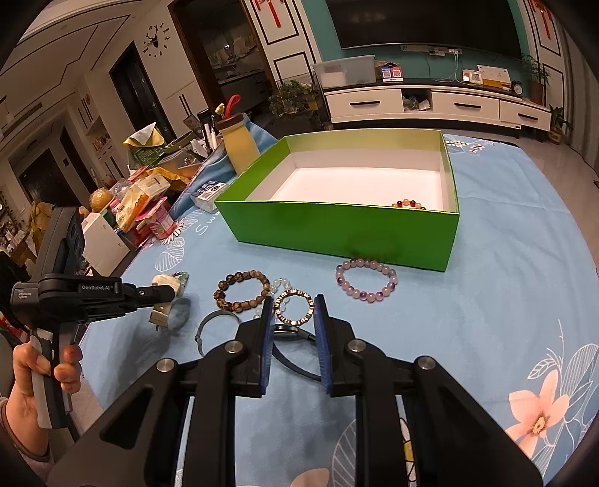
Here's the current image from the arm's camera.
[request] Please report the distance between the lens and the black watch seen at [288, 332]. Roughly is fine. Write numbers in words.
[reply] seven inches
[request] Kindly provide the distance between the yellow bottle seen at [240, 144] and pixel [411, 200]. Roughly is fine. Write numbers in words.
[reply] fourteen inches
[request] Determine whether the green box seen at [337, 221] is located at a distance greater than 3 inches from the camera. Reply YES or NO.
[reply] YES
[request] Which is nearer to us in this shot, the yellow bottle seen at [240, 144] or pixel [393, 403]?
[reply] pixel [393, 403]
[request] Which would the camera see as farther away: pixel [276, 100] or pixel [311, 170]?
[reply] pixel [276, 100]
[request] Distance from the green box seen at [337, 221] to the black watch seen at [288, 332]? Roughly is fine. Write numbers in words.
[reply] four inches
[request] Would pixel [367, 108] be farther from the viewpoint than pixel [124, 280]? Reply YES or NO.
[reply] YES
